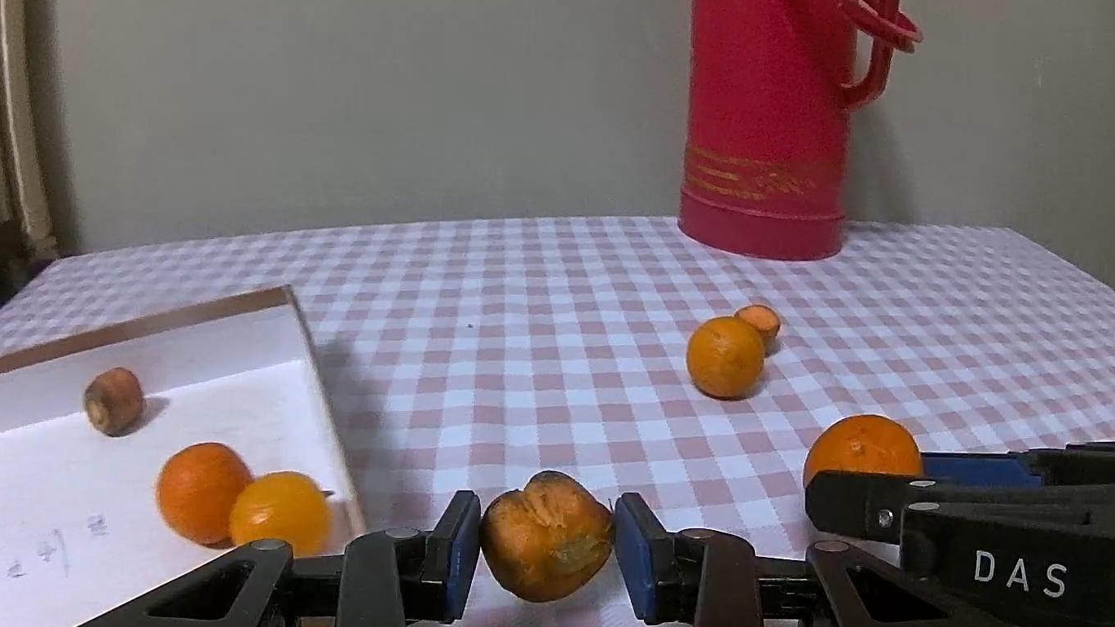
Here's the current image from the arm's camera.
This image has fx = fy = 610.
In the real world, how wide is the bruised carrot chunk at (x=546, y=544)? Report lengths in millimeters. 30 millimeters
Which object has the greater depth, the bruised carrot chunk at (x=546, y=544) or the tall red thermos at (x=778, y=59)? The tall red thermos
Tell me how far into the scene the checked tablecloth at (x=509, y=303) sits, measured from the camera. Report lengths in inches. 15.4 inches
